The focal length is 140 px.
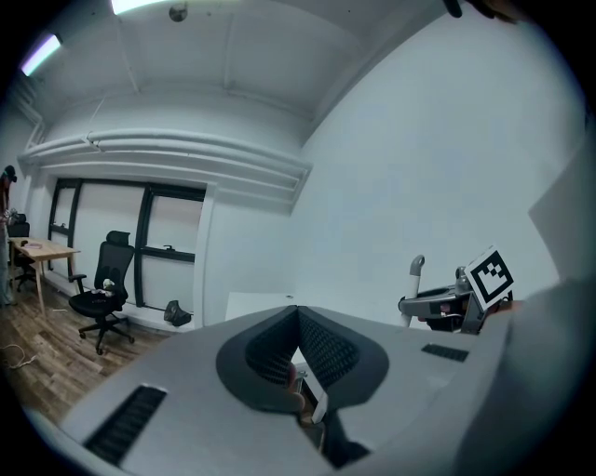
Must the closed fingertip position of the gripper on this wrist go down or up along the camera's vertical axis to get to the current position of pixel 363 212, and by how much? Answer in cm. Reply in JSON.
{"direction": "up", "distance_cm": 18.6}

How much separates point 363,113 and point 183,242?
2.271m

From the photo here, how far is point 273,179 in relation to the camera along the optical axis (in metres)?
1.696

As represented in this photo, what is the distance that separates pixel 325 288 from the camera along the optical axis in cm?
90.3

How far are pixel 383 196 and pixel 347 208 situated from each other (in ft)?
0.816

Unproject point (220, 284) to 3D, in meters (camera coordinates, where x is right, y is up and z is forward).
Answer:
(-0.896, -0.541, 1.483)

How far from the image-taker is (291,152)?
67.33 inches

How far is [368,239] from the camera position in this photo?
64.2 centimetres

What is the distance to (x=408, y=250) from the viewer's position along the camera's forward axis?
0.449 m

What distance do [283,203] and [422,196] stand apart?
5.028 feet

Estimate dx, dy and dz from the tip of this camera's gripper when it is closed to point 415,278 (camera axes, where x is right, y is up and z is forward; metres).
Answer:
(0.203, -0.019, 0.093)

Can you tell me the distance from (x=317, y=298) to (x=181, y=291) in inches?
69.90

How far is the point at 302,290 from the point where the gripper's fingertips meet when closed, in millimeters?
1172

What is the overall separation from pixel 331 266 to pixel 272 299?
23.00 inches

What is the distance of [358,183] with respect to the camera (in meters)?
0.743

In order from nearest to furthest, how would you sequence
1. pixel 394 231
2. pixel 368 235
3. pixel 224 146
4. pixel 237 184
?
pixel 394 231
pixel 368 235
pixel 224 146
pixel 237 184

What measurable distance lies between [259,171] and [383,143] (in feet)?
4.463

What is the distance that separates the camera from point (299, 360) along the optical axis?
18.54 inches

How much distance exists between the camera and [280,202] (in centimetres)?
175.9

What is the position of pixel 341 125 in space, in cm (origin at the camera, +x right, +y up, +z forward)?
(36.2, 92.4, 95.6)

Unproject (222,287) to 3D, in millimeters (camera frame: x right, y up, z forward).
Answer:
(-879, -587, 1489)

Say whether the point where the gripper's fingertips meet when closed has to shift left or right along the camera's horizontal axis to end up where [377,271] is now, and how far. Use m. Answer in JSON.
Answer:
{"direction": "right", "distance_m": 0.344}

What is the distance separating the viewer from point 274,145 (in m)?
1.618

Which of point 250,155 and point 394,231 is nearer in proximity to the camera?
point 394,231

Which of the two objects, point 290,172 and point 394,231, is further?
point 290,172

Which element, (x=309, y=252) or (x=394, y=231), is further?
(x=309, y=252)

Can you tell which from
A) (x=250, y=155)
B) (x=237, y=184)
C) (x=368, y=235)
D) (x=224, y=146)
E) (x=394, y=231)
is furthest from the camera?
(x=237, y=184)
